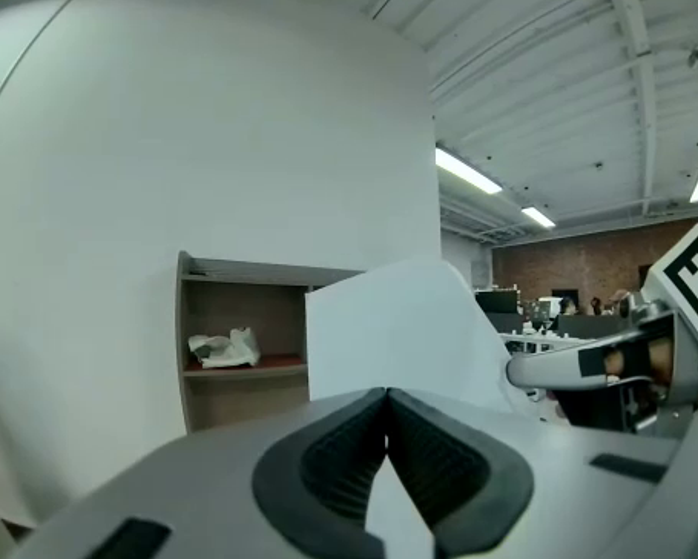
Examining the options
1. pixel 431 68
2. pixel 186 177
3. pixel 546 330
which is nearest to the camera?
pixel 186 177

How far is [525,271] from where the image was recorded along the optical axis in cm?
399.8

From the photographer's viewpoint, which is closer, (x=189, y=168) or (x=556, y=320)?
(x=189, y=168)

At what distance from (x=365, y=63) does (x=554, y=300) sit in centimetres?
310.9

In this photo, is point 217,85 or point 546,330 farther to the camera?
point 546,330

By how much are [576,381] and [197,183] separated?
856 mm

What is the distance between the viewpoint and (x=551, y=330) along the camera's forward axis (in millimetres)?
2033

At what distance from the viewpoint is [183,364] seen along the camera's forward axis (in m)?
0.47

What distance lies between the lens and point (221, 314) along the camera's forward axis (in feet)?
2.03

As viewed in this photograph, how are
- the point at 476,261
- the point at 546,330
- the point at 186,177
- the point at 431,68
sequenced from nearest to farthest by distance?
the point at 186,177
the point at 431,68
the point at 546,330
the point at 476,261

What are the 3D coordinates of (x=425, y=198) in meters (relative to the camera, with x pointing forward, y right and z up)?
(1.000, 0.349, 0.377)

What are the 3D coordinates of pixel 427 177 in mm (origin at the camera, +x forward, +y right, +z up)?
(1020, 368, 498)

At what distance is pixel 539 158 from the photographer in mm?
2010

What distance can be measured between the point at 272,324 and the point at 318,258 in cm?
25.1

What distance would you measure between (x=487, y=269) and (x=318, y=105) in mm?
4663

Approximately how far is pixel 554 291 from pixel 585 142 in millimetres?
3149

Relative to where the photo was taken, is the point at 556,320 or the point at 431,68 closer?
the point at 431,68

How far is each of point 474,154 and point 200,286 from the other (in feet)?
9.43

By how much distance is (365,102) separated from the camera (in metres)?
0.89

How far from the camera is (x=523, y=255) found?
402.2 centimetres

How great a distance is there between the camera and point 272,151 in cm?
70.8

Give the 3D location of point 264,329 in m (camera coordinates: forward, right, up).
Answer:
(0.669, -0.249, -0.145)

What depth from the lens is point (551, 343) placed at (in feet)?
5.79
